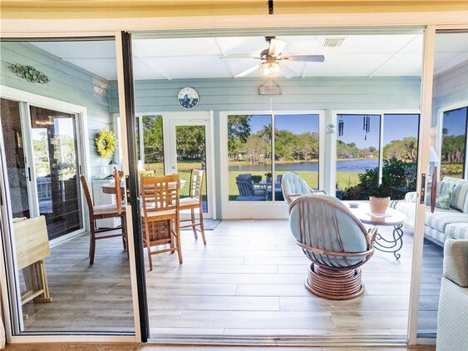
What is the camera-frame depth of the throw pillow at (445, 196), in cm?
205.1
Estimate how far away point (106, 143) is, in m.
2.951
